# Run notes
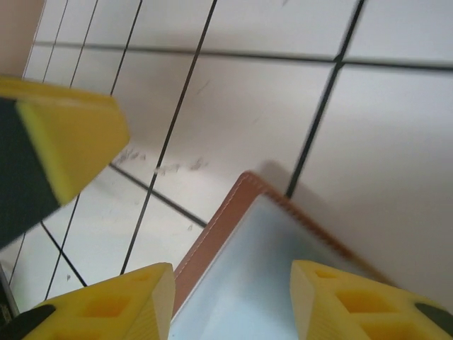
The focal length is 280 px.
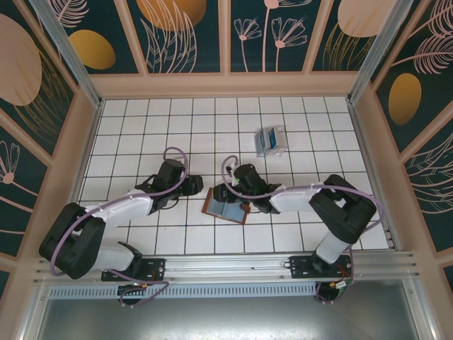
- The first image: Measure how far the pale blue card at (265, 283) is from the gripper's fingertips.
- 3.3 cm
